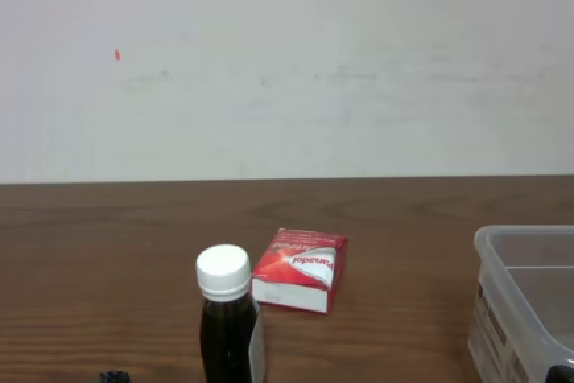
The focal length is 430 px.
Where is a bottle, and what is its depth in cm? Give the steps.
Position in the image: (232, 322)
Opposite edges: (200, 332), (262, 327)
Size in the image = √((262 − 200)² + (332 − 327)²) = 62 px
Real size ≈ 3.9 cm
Distance from the camera = focal length × real size / size in the image = 430 × 3.9 / 62 = 27.0 cm
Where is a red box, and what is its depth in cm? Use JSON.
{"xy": [296, 272], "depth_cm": 36.6}
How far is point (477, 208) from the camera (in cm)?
55.2
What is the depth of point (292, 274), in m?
0.37
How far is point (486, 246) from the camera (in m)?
0.28
